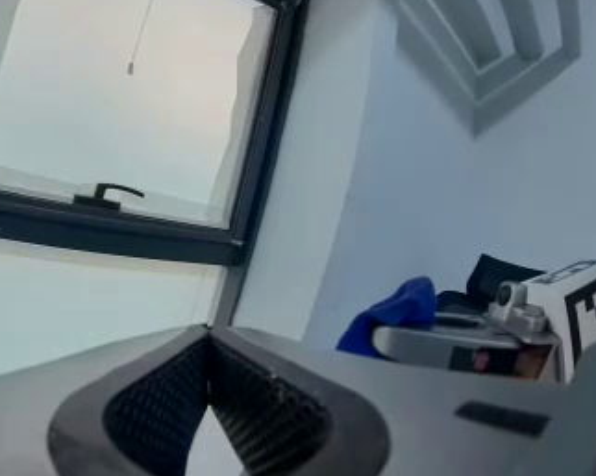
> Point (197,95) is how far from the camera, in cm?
About 67.0 cm.
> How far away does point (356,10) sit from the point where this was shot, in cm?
About 61.7 cm.
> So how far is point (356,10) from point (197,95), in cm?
About 49.9 cm.
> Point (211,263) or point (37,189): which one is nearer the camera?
Point (37,189).
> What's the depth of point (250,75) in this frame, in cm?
About 76.1 cm.
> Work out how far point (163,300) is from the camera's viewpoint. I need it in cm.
About 78.8 cm.
